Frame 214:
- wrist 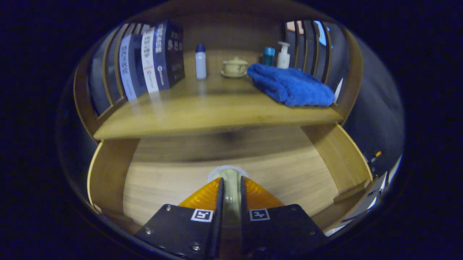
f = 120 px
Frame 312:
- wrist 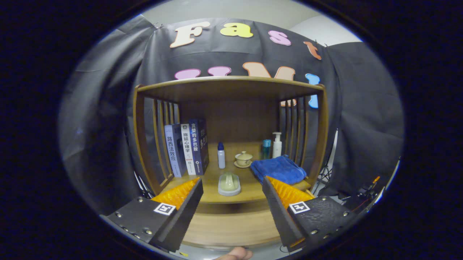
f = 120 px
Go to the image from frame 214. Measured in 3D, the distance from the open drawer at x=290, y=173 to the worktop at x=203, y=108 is 8 inches.
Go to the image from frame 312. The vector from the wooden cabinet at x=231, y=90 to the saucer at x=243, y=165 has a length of 15 inches.
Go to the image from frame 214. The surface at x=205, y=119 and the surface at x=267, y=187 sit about 7 inches from each other.
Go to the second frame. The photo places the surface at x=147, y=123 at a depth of 21 inches.
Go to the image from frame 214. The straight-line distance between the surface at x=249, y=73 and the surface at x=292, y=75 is 4 inches.
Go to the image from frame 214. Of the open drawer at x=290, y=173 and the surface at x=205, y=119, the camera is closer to the surface at x=205, y=119.
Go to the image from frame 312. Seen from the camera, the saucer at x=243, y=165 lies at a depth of 21 inches.
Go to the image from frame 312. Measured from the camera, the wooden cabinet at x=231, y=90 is 14 inches away.
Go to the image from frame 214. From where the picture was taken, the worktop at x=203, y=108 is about 7 inches away.
